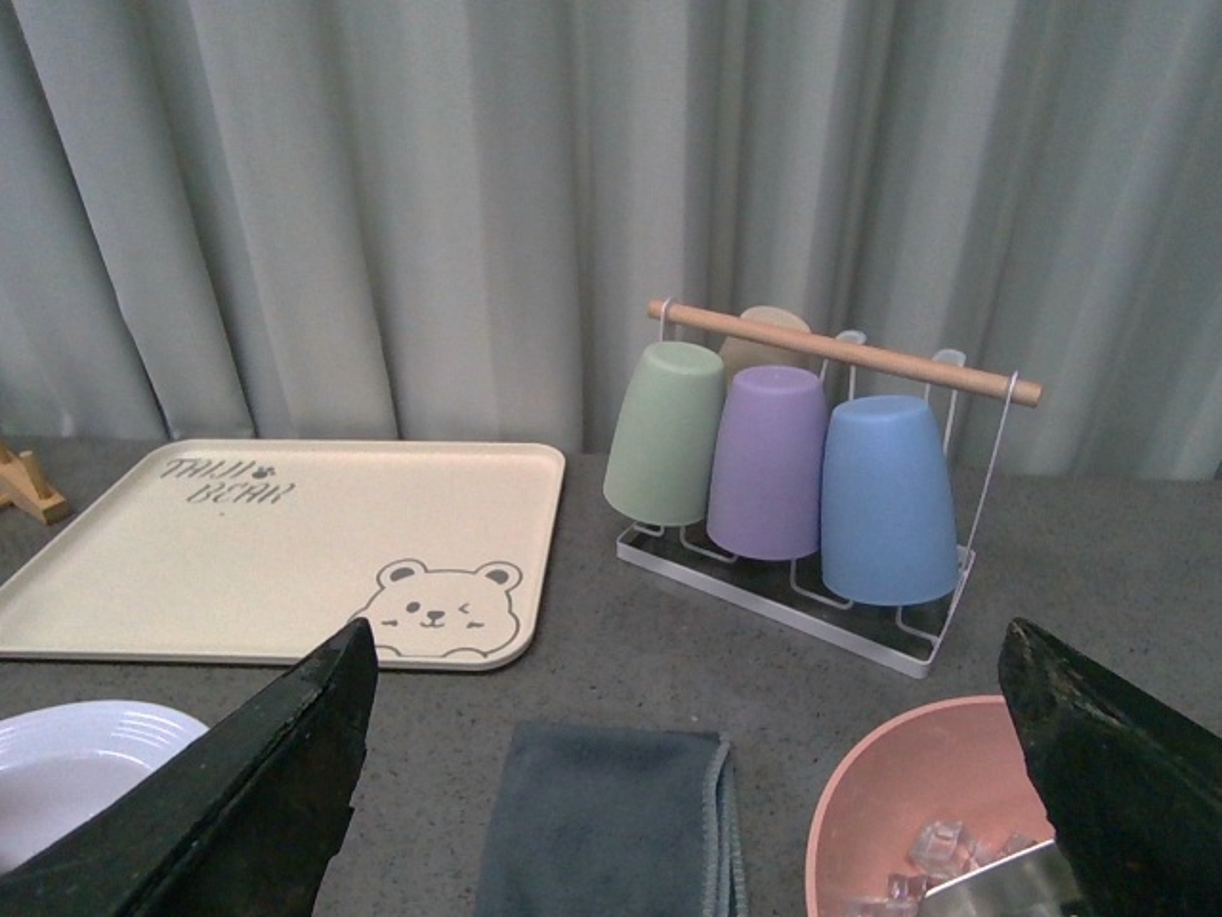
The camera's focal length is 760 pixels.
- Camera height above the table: 35 centimeters
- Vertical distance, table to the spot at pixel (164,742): 3 centimeters
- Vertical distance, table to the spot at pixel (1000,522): 0 centimeters
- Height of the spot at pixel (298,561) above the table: 0 centimeters
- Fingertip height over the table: 28 centimeters
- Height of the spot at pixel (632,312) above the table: 13 centimeters
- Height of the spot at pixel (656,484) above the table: 8 centimeters
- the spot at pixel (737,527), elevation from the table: 7 centimeters
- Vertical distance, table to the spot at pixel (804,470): 12 centimeters
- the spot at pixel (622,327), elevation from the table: 12 centimeters
